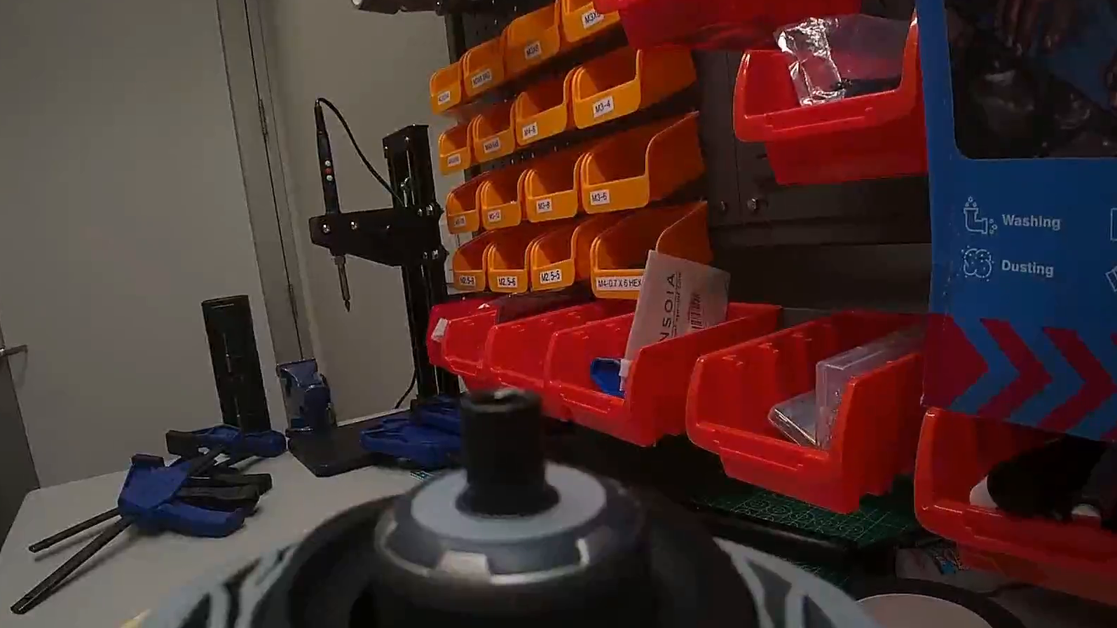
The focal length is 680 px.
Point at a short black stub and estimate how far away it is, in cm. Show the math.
Position in the image: (497, 441)
Edges: (462, 453), (544, 452)
Span in pixels = sqrt((544 - 462)^2 + (453 - 452)^2) = 82 px
Actual span: about 1.1 cm
Distance from the camera = focal length * actual span / span in pixels = 680 * 1.1 / 82 = 9.1 cm
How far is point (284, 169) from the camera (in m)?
2.30
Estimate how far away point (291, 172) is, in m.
2.25
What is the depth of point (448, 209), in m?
0.85
